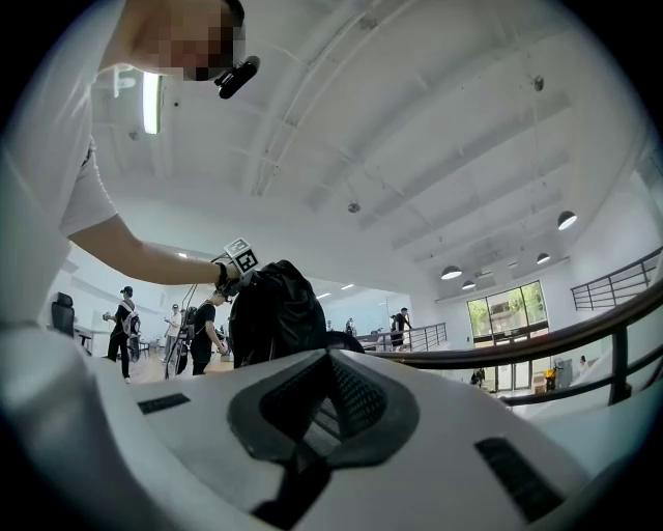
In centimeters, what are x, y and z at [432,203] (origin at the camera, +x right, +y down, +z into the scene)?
(239.3, -159.9, 318.1)

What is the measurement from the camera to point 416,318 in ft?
16.197

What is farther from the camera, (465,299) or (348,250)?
(465,299)

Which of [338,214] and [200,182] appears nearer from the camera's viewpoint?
[200,182]

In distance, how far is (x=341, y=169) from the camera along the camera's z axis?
236.8cm

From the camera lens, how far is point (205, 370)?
110.3 centimetres

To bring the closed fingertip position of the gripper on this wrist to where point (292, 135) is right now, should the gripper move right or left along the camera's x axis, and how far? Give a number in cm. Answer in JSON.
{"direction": "left", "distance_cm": 47.6}

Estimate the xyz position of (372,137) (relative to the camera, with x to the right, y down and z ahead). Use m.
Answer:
(0.593, -1.952, 1.841)

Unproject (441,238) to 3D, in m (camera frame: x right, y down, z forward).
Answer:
(3.354, -1.008, 4.153)

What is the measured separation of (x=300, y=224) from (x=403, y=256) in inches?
149.36

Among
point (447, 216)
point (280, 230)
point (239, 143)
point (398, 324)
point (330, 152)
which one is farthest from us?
point (398, 324)

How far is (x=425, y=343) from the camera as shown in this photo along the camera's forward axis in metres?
4.770

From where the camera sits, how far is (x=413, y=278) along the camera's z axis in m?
5.234

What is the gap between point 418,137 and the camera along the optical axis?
181.3 cm

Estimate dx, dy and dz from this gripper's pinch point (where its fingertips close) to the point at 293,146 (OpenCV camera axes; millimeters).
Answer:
(-540, -1838, 1765)

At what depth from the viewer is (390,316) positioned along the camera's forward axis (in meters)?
5.321

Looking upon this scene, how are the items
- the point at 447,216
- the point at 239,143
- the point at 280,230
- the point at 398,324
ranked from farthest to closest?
the point at 398,324, the point at 447,216, the point at 280,230, the point at 239,143

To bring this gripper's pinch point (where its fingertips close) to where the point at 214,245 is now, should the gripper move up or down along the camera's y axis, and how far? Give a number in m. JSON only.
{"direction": "up", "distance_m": 0.417}

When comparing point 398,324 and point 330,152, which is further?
point 398,324

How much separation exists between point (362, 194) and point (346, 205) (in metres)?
0.437

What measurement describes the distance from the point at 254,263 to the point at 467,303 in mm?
8516

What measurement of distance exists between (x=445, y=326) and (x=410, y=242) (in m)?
4.809

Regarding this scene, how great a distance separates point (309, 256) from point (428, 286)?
548.4 cm

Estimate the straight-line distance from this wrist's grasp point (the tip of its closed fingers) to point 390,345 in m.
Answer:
4.582

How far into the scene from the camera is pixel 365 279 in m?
3.631

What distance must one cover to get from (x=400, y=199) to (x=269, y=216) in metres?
2.677

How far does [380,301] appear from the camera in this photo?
5765 millimetres
